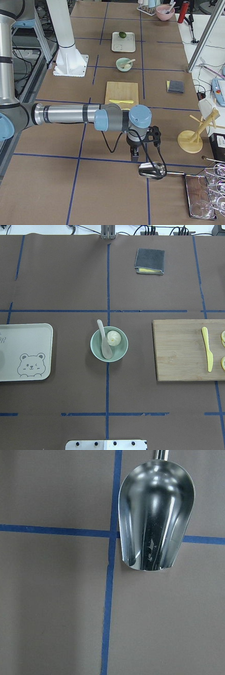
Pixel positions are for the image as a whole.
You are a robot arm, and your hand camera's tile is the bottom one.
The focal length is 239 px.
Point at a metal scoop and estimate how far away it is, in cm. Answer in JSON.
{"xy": [156, 523], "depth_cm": 31.8}
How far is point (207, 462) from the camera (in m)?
0.34
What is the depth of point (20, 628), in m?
0.35
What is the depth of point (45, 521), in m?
0.35
